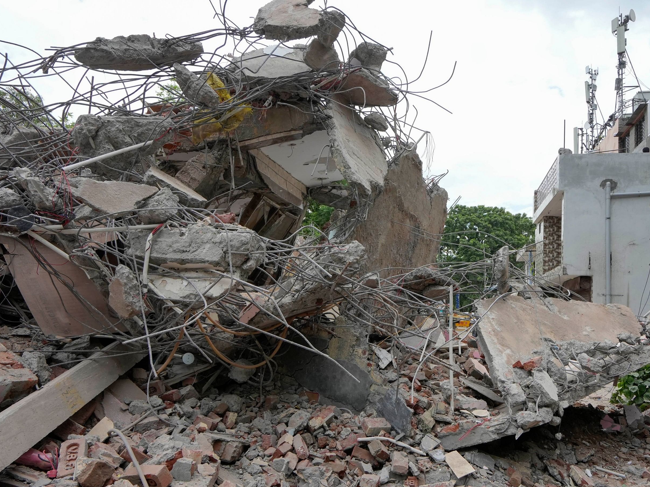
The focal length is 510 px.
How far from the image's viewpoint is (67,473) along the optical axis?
3.09 m

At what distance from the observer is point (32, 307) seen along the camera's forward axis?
14.1 ft

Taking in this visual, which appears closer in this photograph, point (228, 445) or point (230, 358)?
point (228, 445)

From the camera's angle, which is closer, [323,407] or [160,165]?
[323,407]

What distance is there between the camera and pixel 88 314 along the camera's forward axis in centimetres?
430

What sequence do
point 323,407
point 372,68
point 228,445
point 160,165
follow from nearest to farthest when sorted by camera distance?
point 228,445, point 323,407, point 372,68, point 160,165

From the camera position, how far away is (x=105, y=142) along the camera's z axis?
15.5 ft

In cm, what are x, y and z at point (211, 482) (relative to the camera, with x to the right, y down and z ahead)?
(-64, 137, 304)

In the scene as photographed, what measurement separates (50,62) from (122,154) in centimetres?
127

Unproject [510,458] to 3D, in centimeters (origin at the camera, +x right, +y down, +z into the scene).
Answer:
(153, 177, 405)

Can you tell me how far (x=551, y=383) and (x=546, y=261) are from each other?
499 inches

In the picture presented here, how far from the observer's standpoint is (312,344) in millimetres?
4595

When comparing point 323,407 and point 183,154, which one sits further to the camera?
point 183,154

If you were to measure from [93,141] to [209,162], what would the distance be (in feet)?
3.63

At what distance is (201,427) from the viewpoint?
144 inches

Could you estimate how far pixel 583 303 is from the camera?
5227 mm

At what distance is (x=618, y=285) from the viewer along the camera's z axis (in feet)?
39.4

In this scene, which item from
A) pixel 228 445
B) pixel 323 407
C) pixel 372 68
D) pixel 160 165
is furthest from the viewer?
pixel 160 165

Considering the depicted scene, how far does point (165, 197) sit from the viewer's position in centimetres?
403

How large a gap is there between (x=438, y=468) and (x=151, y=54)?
14.3ft

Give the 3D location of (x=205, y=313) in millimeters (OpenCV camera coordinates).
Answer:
(-795, 479, 3619)

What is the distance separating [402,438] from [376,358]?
1.11 metres

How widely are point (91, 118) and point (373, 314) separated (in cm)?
297
